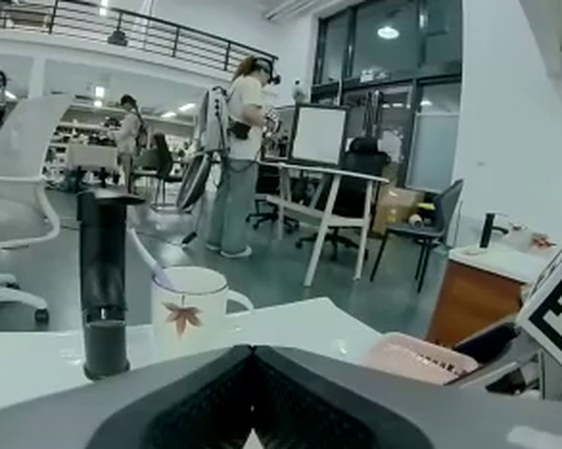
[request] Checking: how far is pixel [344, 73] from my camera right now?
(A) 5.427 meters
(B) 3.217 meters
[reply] (A) 5.427 meters
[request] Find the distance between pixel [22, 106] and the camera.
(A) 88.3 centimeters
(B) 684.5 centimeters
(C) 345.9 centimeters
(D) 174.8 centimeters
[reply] (A) 88.3 centimeters
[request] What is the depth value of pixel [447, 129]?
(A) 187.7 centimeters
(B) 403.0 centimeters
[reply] (B) 403.0 centimeters
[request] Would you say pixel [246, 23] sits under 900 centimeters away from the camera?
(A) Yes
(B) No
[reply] (A) Yes
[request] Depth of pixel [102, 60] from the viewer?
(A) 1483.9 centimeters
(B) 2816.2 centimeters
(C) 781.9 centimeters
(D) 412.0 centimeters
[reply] (D) 412.0 centimeters
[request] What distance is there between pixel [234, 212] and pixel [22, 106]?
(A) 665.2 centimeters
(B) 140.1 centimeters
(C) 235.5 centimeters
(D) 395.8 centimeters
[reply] (B) 140.1 centimeters
